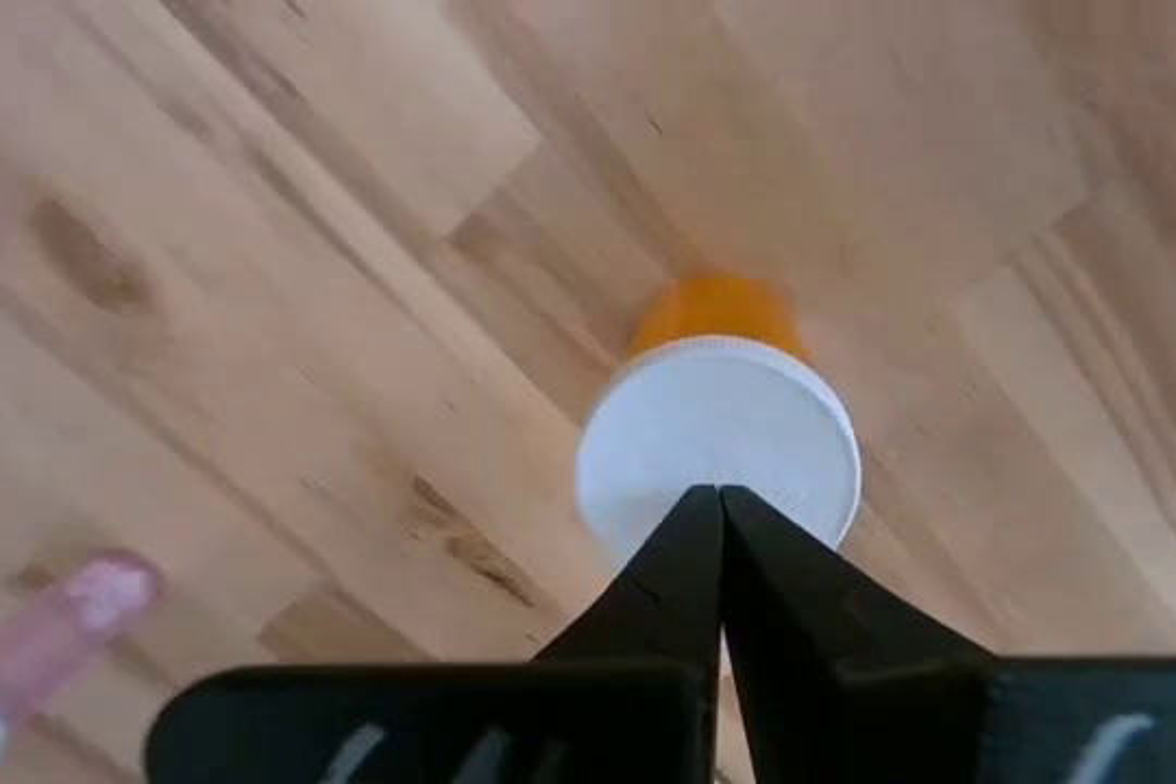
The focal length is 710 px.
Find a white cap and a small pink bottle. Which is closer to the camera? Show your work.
White cap: at (719, 414), depth ~ 11.1 cm
Small pink bottle: at (7, 667), depth ~ 17.5 cm
Comparison: 11.1 < 17.5
Closer: white cap
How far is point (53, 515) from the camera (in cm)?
20.8
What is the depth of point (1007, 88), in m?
0.145
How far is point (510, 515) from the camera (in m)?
0.194
